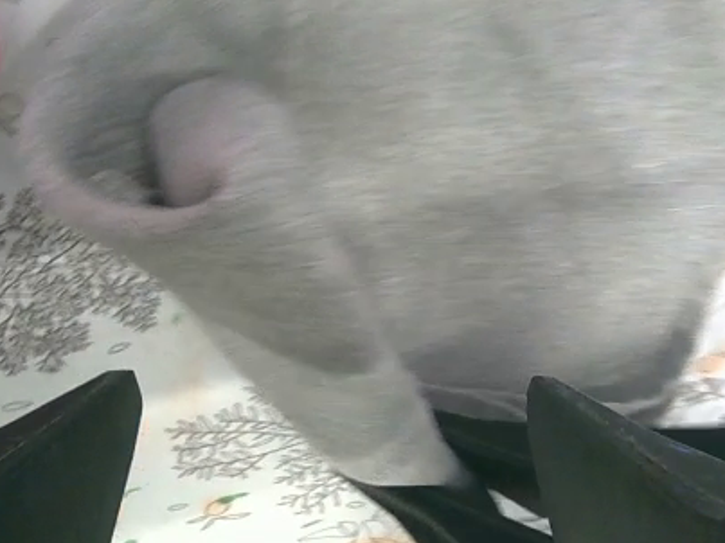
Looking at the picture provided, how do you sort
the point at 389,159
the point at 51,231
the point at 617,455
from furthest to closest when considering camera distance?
the point at 389,159
the point at 51,231
the point at 617,455

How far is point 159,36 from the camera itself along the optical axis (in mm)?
155

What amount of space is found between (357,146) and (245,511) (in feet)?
0.466

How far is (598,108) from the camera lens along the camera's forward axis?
0.697 feet

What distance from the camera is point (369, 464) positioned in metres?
0.191

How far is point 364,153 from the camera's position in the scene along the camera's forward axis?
7.54 inches

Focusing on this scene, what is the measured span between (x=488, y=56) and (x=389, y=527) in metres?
0.193

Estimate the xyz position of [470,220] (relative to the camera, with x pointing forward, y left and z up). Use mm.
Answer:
(217, -33, 15)

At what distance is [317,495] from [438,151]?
138mm

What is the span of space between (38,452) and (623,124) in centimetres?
18.9

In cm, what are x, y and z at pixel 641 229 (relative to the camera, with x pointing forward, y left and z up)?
(24.7, -9.6, 1.4)

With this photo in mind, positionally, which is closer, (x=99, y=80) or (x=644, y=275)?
(x=99, y=80)

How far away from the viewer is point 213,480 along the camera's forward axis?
0.776 feet

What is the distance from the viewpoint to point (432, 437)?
0.202 metres

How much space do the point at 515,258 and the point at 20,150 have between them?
149mm

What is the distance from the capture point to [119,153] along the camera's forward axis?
0.502 feet

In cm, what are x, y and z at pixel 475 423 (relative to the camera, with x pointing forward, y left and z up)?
(21.2, -3.4, -4.6)

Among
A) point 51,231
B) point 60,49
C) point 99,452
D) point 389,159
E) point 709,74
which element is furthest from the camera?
point 709,74

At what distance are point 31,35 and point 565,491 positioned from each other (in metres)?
0.139

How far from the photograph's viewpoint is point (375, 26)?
0.174 meters

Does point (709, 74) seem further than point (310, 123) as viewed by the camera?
Yes

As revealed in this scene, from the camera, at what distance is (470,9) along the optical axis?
181 millimetres

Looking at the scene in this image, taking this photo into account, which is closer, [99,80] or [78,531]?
[78,531]
